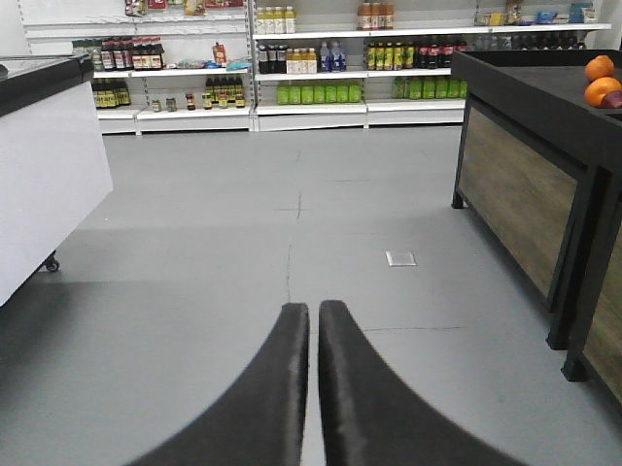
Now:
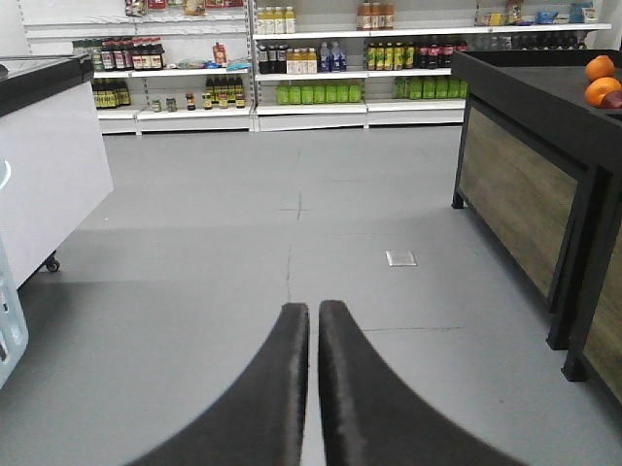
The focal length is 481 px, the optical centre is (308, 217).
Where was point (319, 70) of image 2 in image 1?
[319, 70]
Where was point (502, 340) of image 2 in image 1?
[502, 340]
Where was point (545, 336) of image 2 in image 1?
[545, 336]
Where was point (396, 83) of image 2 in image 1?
[395, 83]
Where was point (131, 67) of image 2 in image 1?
[131, 67]
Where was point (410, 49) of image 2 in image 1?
[410, 49]
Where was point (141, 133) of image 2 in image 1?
[141, 133]
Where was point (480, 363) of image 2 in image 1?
[480, 363]
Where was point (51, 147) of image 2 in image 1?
[50, 147]
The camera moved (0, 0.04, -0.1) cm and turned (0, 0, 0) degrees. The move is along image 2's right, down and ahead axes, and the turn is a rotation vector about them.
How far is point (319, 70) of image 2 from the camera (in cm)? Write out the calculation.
Match in image 1: (319, 70)
Lens distortion: small
Without the rotation = (319, 70) rotated by (0, 0, 0) degrees = (319, 70)
Parallax in x = 319 - 319 = 0 px, too small to triangulate
Depth by eye ≈ 392.2 cm
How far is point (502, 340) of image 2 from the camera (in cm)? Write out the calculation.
Match in image 1: (502, 340)
Lens distortion: small
Without the rotation = (502, 340) rotated by (0, 0, 0) degrees = (502, 340)
Parallax in x = 502 - 502 = 0 px, too small to triangulate
Depth by eye ≈ 153.7 cm
